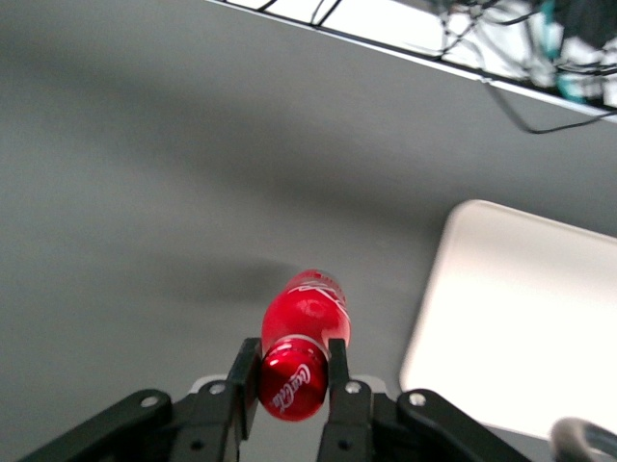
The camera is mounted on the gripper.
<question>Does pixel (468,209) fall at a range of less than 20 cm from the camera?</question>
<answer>no</answer>
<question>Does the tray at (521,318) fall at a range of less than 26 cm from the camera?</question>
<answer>no</answer>
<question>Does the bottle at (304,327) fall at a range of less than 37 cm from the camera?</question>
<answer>yes</answer>
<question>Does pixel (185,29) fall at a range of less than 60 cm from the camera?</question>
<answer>yes</answer>
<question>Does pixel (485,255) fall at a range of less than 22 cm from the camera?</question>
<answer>no</answer>
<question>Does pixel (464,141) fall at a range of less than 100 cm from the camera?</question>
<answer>yes</answer>
